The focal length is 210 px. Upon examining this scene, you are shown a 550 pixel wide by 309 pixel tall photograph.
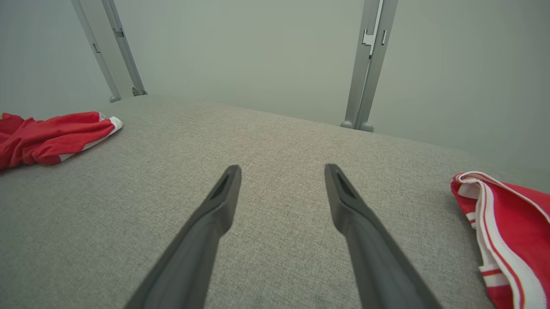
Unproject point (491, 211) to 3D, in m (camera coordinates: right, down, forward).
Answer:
(0.189, 0.051, 0.178)

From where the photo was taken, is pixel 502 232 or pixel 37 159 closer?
pixel 502 232

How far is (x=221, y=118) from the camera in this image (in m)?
0.401

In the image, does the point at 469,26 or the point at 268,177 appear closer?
the point at 268,177

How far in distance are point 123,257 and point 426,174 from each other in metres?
0.336

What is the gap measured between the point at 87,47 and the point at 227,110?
686 millimetres

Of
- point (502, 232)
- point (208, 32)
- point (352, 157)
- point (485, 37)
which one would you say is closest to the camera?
point (502, 232)

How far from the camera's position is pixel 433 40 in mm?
458

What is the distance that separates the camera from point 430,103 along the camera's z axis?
52.5cm

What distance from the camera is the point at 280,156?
0.290m

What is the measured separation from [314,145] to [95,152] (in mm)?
332

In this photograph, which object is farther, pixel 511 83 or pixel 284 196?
pixel 511 83

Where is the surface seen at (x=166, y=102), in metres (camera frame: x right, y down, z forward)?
(-0.247, -0.116, 0.485)

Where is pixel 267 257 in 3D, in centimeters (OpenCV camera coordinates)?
(-0.6, 8.9, 17.9)

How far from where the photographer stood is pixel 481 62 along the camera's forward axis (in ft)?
1.443

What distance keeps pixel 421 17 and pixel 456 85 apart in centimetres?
17.6

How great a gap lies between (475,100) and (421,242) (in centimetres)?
49.3

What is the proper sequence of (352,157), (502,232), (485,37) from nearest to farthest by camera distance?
(502,232) → (352,157) → (485,37)

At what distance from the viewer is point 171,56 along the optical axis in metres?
0.759

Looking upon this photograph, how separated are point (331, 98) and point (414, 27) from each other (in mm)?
245

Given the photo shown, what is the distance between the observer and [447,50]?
0.457 meters

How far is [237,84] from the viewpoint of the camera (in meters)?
0.714

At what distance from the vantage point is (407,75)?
51.6 cm
